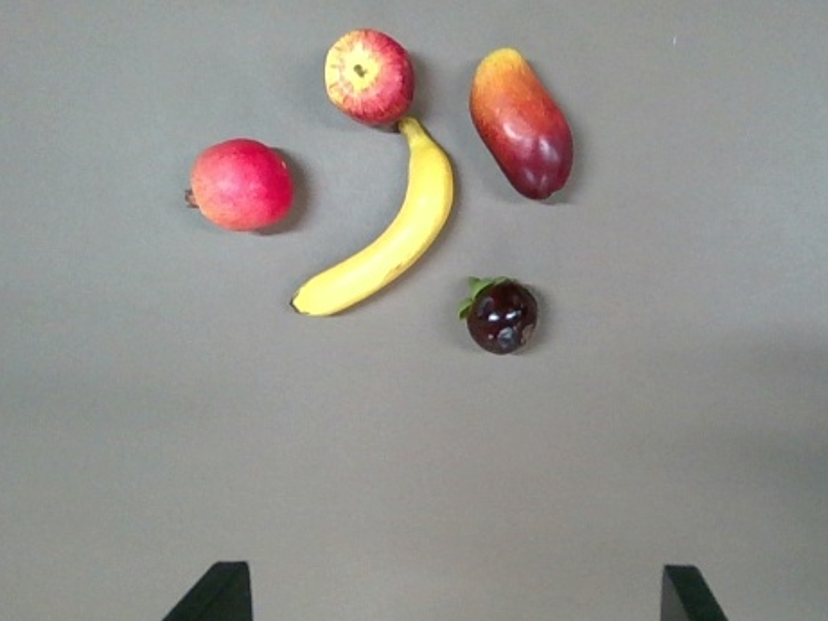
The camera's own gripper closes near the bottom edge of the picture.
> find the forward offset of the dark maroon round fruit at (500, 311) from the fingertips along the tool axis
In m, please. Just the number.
0.401
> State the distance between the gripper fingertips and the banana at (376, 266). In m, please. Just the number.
0.438
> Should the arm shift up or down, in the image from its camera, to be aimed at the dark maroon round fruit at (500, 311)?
up
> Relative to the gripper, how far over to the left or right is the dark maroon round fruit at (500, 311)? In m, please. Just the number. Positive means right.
+0.010
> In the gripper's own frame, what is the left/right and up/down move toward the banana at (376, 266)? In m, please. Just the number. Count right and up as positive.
[-0.092, +0.085]
